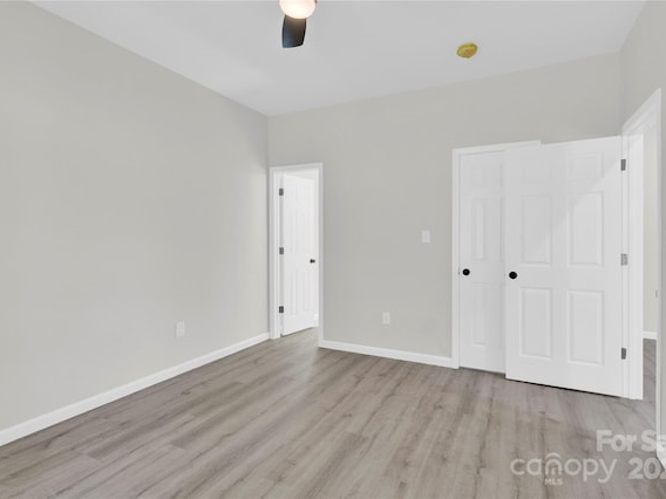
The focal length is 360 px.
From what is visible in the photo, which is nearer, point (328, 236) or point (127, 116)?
point (127, 116)

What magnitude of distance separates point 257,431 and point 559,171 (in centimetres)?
304

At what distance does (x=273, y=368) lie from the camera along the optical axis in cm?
355

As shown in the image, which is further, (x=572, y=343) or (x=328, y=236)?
(x=328, y=236)

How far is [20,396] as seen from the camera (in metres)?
2.35

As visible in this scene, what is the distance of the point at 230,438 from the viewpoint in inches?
91.5

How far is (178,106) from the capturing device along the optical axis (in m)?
3.39

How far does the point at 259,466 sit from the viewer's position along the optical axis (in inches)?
79.9

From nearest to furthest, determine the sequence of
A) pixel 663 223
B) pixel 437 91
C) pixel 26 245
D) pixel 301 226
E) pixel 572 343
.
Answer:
1. pixel 663 223
2. pixel 26 245
3. pixel 572 343
4. pixel 437 91
5. pixel 301 226

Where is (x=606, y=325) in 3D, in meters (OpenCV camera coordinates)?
(2.16, 0.60, 2.82)

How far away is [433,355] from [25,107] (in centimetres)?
375

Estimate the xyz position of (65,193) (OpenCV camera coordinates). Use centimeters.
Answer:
(-185, -39, 257)

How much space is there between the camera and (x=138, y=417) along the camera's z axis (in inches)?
103

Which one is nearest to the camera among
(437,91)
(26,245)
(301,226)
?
(26,245)

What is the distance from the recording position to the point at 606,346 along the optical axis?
2814mm

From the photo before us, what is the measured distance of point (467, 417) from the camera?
253 cm

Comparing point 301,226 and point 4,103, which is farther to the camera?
point 301,226

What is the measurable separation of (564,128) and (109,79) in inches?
146

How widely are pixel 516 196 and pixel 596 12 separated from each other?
53.1 inches

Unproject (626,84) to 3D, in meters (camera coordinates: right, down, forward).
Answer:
(2.24, -1.25, 2.71)

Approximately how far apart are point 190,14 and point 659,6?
287 cm

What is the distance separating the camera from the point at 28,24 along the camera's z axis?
238 centimetres

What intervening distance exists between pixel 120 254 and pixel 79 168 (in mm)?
694
